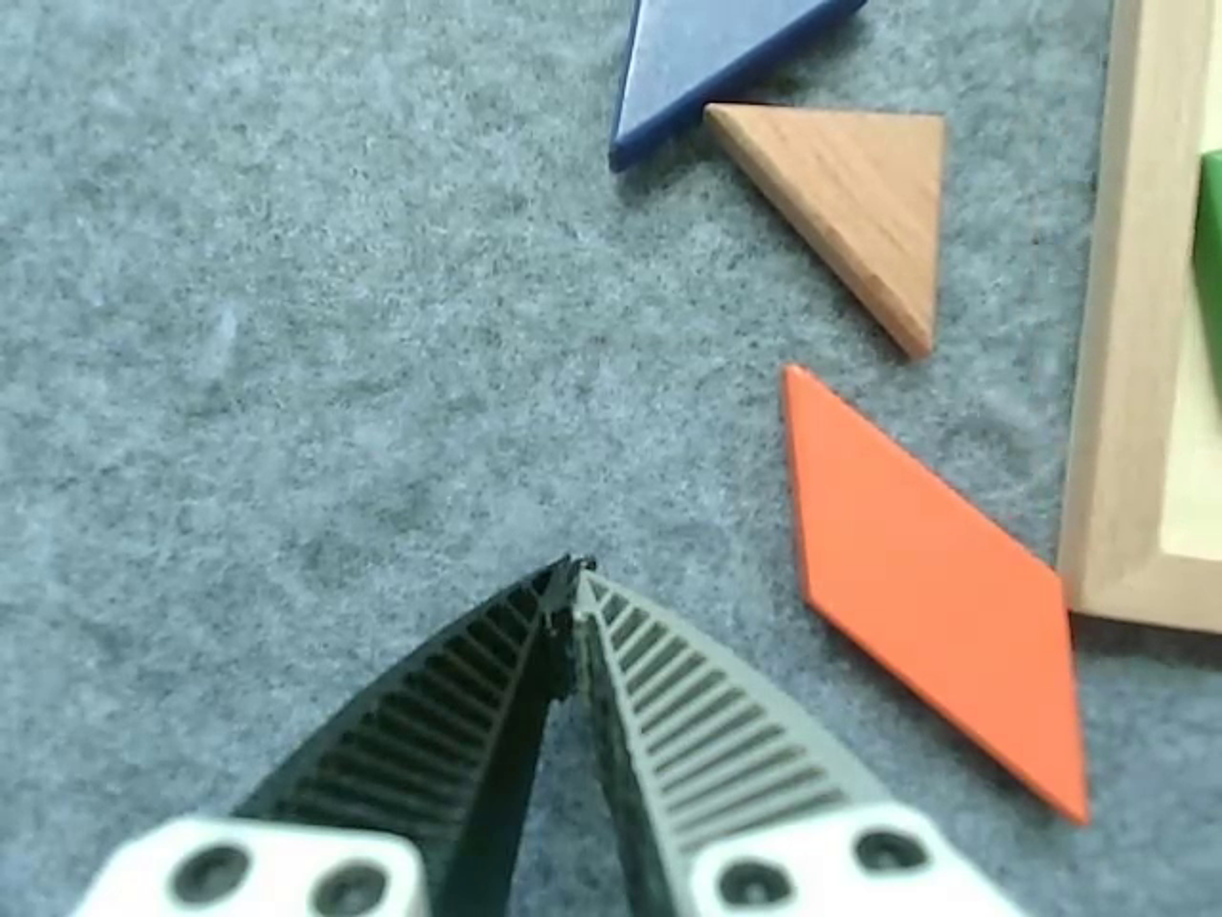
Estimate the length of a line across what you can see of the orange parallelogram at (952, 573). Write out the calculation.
True size: about 2.5 cm
Opposite edges: (878, 664), (994, 524)
Size in the image = sqrt((994 - 878)^2 + (664 - 524)^2) = 182 px
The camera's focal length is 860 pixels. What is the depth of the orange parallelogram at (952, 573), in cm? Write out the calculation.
Distance = focal length * true size / size in the image = 860 * 2.5 / 182 = 11.8 cm
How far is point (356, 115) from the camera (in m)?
0.14
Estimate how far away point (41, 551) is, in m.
0.14
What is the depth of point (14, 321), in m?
0.14
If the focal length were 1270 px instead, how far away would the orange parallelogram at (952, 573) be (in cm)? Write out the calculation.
Distance = focal length * true size / size in the image = 1270 * 2.5 / 182 = 17.4 cm
